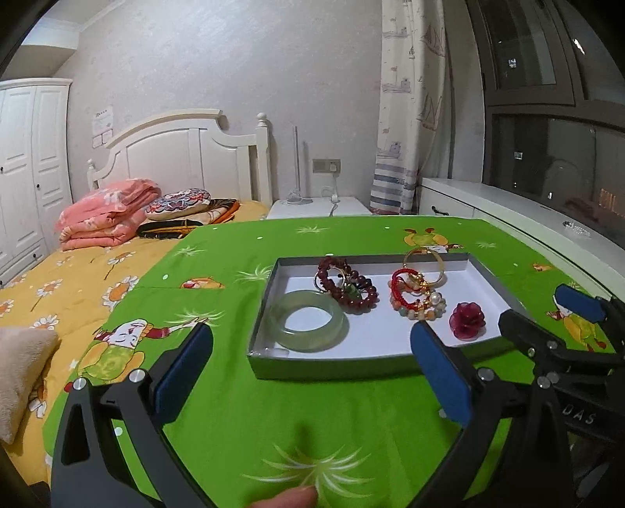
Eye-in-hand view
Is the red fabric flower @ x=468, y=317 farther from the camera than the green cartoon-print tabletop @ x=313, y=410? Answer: yes
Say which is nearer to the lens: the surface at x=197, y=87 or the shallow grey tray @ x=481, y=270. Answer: The shallow grey tray @ x=481, y=270, it seems.
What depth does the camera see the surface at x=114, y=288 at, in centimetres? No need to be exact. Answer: The camera is 61 centimetres from the surface at x=114, y=288.
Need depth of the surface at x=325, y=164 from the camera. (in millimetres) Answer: 1433 millimetres, roughly.
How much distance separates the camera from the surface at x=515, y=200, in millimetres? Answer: About 617 millimetres from the camera.
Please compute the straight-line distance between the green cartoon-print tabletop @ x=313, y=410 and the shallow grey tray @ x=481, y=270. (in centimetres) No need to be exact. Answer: It comes to 29 centimetres.
